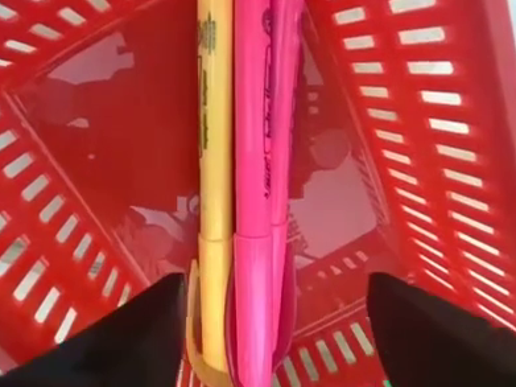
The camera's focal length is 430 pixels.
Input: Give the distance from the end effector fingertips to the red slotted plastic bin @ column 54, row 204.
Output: 68 mm
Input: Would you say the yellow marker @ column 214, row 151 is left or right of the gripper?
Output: left
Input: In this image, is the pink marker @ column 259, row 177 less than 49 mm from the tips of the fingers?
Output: yes
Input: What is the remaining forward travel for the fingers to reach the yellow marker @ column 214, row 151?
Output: 23 mm
